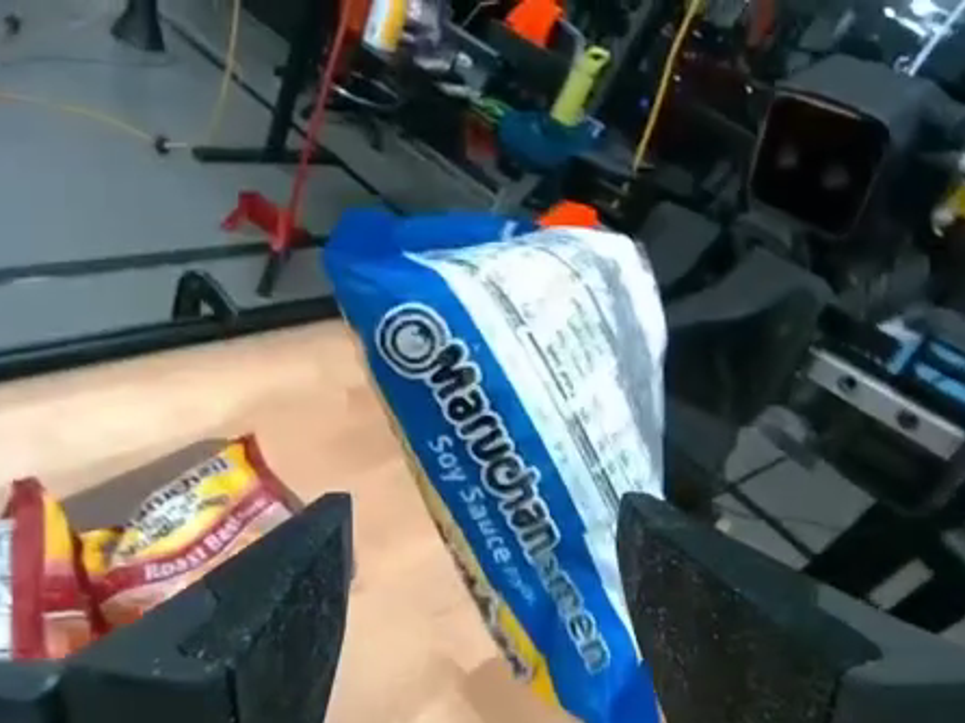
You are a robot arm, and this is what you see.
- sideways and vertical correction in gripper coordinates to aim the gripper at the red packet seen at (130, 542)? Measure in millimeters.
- 171 mm to the left, 153 mm down
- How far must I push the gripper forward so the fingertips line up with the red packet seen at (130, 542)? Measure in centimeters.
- 24.0 cm
